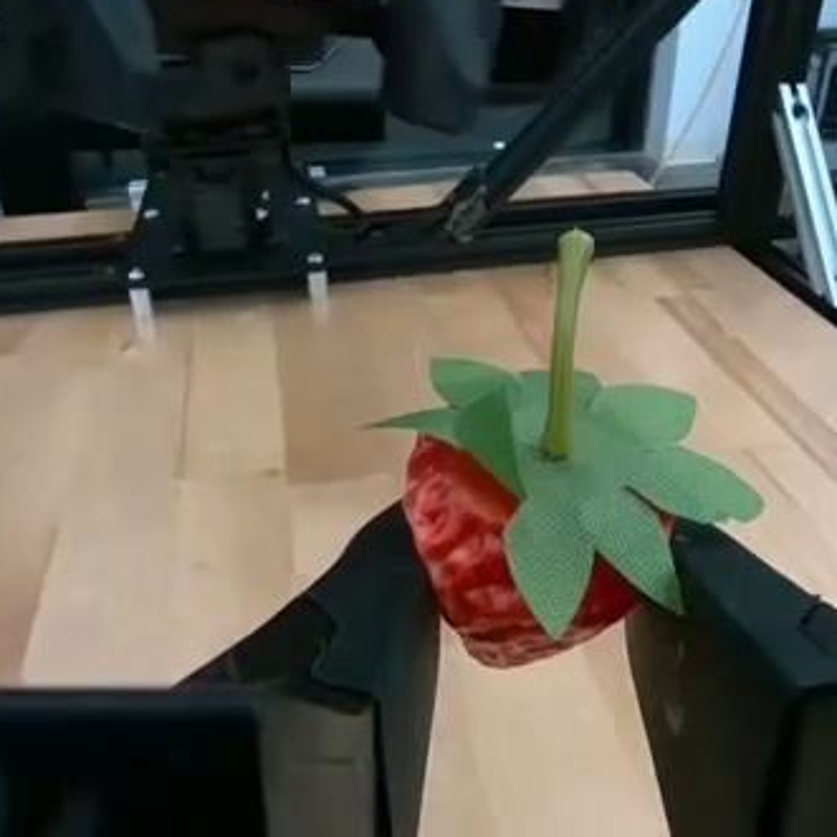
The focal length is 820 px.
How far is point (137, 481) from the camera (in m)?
0.36
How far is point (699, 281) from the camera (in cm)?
53.7
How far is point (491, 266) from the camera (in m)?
0.55
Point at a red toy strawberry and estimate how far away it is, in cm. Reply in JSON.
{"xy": [557, 479], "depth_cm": 8.7}
